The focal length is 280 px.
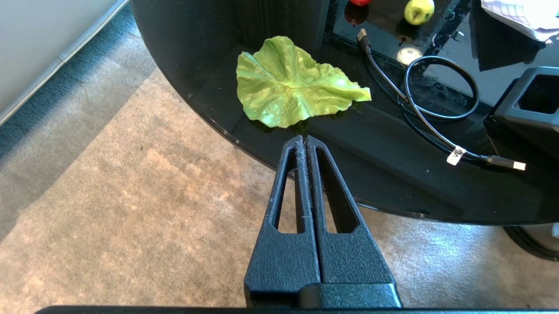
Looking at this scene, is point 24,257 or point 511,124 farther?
point 24,257

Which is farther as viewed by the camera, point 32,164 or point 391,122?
point 32,164

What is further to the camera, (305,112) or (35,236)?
(35,236)

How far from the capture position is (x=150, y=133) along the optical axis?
0.820 m

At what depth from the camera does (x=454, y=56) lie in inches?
14.29

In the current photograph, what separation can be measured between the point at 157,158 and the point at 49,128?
356 mm

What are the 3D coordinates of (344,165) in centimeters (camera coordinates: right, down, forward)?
(7.5, 0.5, 31.9)

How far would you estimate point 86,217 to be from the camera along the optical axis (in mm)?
749

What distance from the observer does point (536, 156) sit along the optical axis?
31.3 centimetres

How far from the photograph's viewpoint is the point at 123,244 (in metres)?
0.721

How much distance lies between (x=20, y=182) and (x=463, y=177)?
3.439 ft

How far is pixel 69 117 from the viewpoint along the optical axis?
0.846 metres

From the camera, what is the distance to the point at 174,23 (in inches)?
15.50

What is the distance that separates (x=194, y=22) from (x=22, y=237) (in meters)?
0.781

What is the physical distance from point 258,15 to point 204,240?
54.0cm

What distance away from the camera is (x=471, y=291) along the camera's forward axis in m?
0.671

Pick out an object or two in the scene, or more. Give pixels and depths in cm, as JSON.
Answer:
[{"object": "lettuce leaf", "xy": [288, 85], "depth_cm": 34.5}]

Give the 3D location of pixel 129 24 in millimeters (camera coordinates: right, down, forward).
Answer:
(-503, -461, 956)
